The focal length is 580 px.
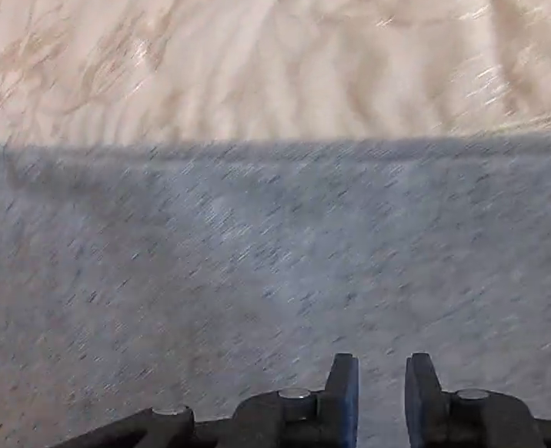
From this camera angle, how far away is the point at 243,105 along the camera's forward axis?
0.814 feet

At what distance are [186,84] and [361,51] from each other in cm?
8.2

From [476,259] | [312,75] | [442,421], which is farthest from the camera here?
[312,75]

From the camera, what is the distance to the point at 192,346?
7.65 inches

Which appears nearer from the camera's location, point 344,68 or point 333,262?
point 333,262

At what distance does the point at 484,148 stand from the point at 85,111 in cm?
19.0

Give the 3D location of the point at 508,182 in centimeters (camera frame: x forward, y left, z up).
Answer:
(19.0, -8.1, 1.5)

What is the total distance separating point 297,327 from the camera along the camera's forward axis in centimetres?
18.8

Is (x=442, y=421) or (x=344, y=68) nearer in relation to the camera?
(x=442, y=421)

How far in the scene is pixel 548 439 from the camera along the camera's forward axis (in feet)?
0.274

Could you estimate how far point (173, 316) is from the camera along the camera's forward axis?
20.0 centimetres

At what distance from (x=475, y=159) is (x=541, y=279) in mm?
51

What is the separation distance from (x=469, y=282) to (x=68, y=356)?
0.484ft

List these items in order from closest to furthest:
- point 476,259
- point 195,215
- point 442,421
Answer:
point 442,421
point 476,259
point 195,215

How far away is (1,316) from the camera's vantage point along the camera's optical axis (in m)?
0.219

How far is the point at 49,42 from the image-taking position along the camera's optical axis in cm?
30.5

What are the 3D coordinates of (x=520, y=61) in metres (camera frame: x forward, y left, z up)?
(0.222, -0.101, 0.070)

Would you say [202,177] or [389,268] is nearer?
[389,268]

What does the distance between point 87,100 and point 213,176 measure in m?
0.102

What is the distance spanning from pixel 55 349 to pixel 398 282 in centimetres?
13.0

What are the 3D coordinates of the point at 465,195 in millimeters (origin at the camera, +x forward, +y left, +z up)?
(192, -65, 10)

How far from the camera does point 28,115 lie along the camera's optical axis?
28.6 centimetres

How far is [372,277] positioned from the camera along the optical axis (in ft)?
0.618
